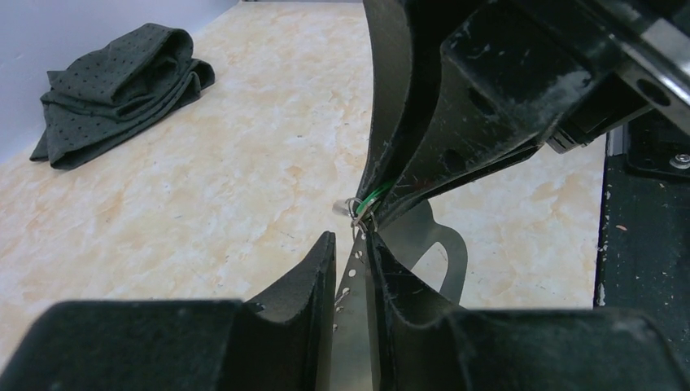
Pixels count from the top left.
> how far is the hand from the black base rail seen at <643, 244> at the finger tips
0.239 m
